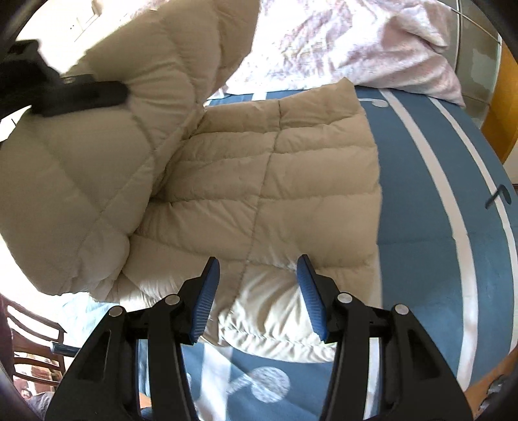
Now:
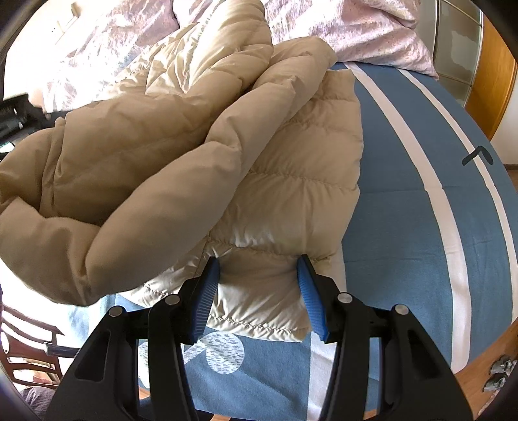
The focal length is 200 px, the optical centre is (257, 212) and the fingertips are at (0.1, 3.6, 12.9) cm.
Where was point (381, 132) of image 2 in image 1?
[412, 166]
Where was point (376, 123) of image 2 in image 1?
[407, 155]
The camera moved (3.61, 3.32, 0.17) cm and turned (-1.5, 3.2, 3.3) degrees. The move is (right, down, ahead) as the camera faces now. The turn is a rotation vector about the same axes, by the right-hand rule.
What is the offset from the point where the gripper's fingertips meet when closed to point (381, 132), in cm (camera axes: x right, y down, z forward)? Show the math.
Match in image 1: (412, 166)
Lens distortion: too large to triangulate
Depth by eye: about 19.3 cm
Right of the camera: about 14.9 cm
Down from the camera: about -9.5 cm
From the fingertips = (right, down, depth) - fingertips = (14.9, -9.5, 19.3) - (0.1, 3.6, 12.9) = (14.8, -13.1, 6.4) cm
Would the fingertips close on that exact spot? no
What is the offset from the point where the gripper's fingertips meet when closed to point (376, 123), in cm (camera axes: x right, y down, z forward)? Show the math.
Match in image 1: (407, 155)
Lens distortion: too large to triangulate
Depth by eye: about 20.2 cm
Right of the camera: about 15.0 cm
Down from the camera: about -11.1 cm
From the fingertips = (right, down, depth) - fingertips = (15.0, -11.1, 20.2) - (0.1, 3.6, 12.9) = (14.9, -14.7, 7.3) cm
Would the fingertips close on that exact spot? no
